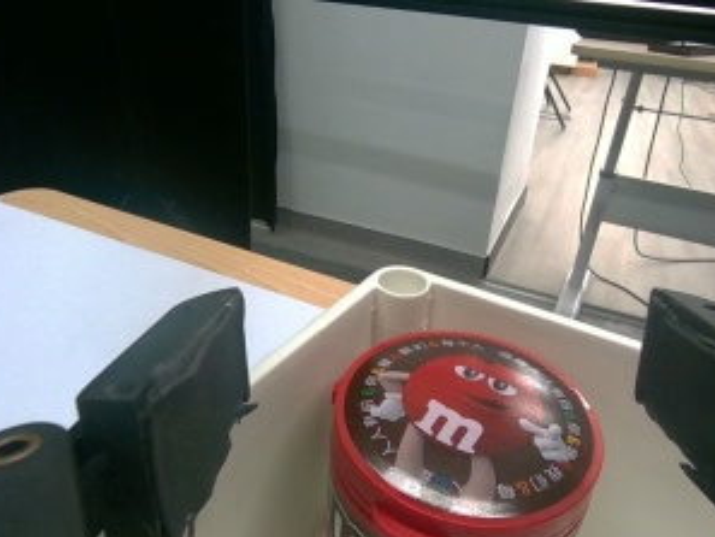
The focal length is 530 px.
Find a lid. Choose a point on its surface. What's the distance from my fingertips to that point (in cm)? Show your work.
Where the fingertips would meet: at (439, 318), depth ≈ 11.2 cm
Lid: at (468, 439), depth ≈ 11.5 cm
Forward = object depth - fingertip depth = 11.5 - 11.2 = 0.3 cm
Right of the fingertips ≈ 0.6 cm
Down from the fingertips ≈ 2.7 cm
Straight-line distance = √(forward² + right² + down²) = √(0.3² + 0.6² + 2.7²) = 2.8 cm
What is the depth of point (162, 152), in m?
1.280
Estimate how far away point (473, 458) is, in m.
0.111
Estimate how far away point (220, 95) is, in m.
1.147
